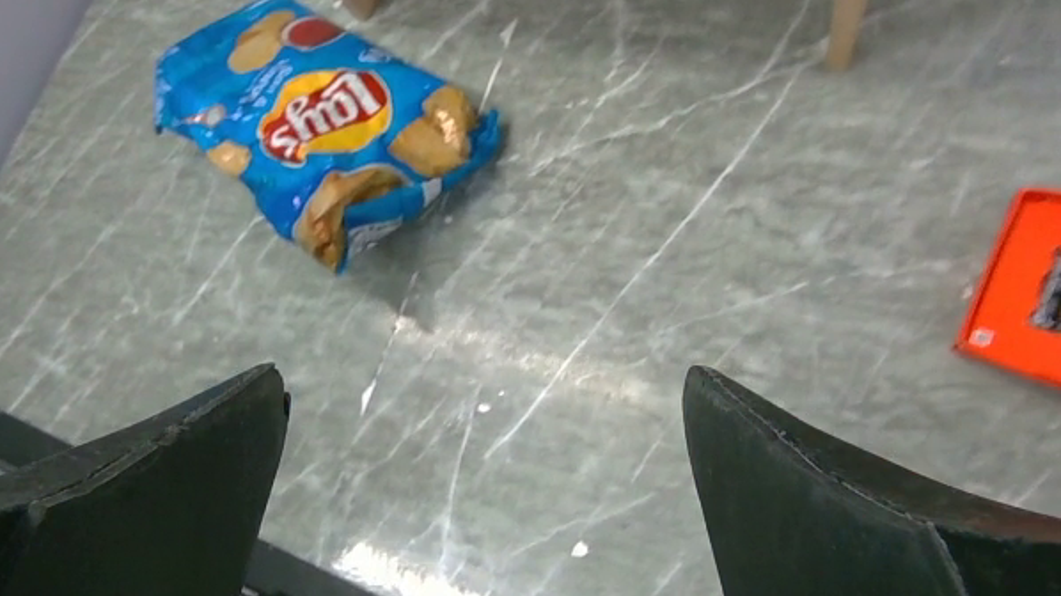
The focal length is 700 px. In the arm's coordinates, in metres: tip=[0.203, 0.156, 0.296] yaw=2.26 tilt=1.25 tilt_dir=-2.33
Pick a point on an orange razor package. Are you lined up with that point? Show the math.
Orange razor package: at (1012, 329)
Going straight down, the gripper lands at: (671, 492)
Error right in the picture ≈ 0.184 m
Error up in the picture ≈ 0.077 m
Picture right, in the arm's axes = (cos(yaw), sin(yaw)) = (cos(2.26), sin(2.26)) = (-0.636, 0.772)
Picture up, in the arm's axes = (-sin(yaw), cos(yaw)) = (-0.772, -0.636)
Move = error right * picture right + error up * picture up = 0.184 * (-0.636, 0.772) + 0.077 * (-0.772, -0.636) = (-0.176, 0.093) m
Goal = tip + move = (0.203, 0.156) + (-0.176, 0.093) = (0.027, 0.249) m
Length of the move = sqrt((-0.176)^2 + 0.093^2) = 0.199 m
Lined up (within 0.02 m)? 0.199 >= 0.02, so no
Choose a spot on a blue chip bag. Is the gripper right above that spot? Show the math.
Blue chip bag: at (341, 133)
Going straight down, the gripper lands at: (671, 492)
Error right in the picture ≈ -0.202 m
Error up in the picture ≈ 0.244 m
Picture right, in the arm's axes = (cos(yaw), sin(yaw)) = (cos(2.26), sin(2.26)) = (-0.636, 0.772)
Picture up, in the arm's axes = (-sin(yaw), cos(yaw)) = (-0.772, -0.636)
Move = error right * picture right + error up * picture up = -0.202 * (-0.636, 0.772) + 0.244 * (-0.772, -0.636) = (-0.060, -0.311) m
Goal = tip + move = (0.203, 0.156) + (-0.060, -0.311) = (0.143, -0.155) m
Length of the move = sqrt((-0.060)^2 + (-0.311)^2) = 0.317 m
Lined up (within 0.02 m)? 0.317 >= 0.02, so no
